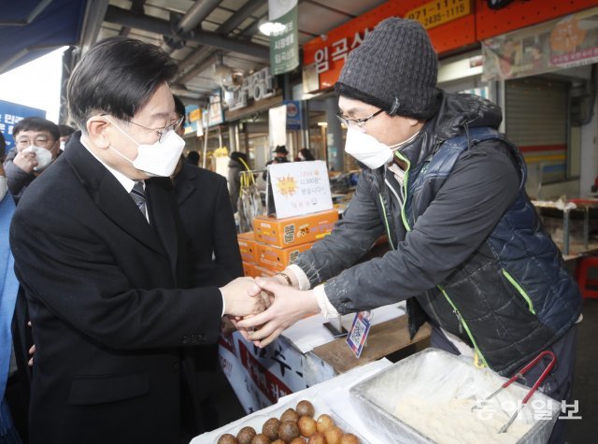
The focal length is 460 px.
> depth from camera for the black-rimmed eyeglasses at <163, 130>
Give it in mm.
~798 millimeters
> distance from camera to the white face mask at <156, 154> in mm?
~802 millimeters
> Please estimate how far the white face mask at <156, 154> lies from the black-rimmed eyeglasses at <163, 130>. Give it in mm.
~44 millimeters
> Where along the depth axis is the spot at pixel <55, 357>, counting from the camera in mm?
~753 millimeters
